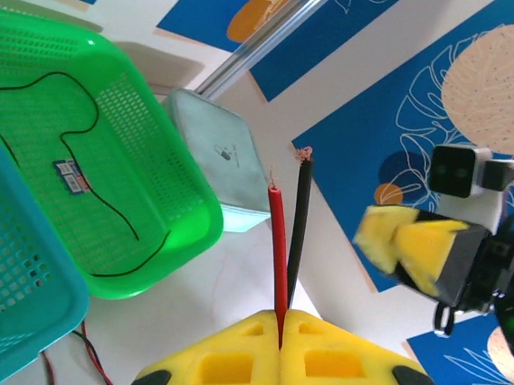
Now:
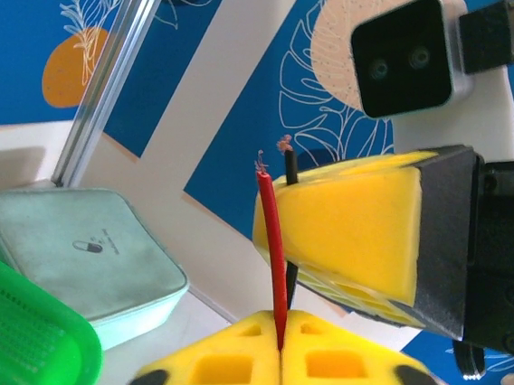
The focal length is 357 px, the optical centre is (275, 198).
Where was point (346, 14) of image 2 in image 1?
[491, 54]
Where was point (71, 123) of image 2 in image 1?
[230, 54]
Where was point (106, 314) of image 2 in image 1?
[227, 203]
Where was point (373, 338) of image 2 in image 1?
[388, 320]
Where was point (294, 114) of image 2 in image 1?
[409, 118]
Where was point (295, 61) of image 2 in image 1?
[430, 76]
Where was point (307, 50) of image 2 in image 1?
[444, 71]
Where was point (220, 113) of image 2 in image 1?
[349, 93]
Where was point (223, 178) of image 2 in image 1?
[327, 145]
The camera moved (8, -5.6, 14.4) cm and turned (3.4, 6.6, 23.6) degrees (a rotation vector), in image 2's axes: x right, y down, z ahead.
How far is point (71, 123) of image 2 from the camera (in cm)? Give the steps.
Match in image 1: (230, 54)
Lens distortion: small
Corrected for the turn = (230, 54) rotated by (-3.4, -6.6, -23.6) degrees = (139, 112)
Parallax in x = 139 - 71 = 68 px
Pixels from centre = 139 - 275 = -136 px
Depth = (focal length * move right - pixels from centre * move ahead) / parallax = (357 * 8 - (-136) * 14.4) / 68 = (2856 - (-1958.4)) / 68 = 4814.4 / 68 = 70.8 cm
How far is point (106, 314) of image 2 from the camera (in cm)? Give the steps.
Match in image 1: (227, 203)
Lens distortion: small
Corrected for the turn = (227, 203) rotated by (-3.4, -6.6, -23.6) degrees = (196, 252)
Parallax in x = 196 - 106 = 90 px
Pixels from centre = 196 - 275 = -79 px
Depth = (focal length * move right - pixels from centre * move ahead) / parallax = (357 * 8 - (-79) * 14.4) / 90 = (2856 - (-1137.6)) / 90 = 3993.6 / 90 = 44.4 cm
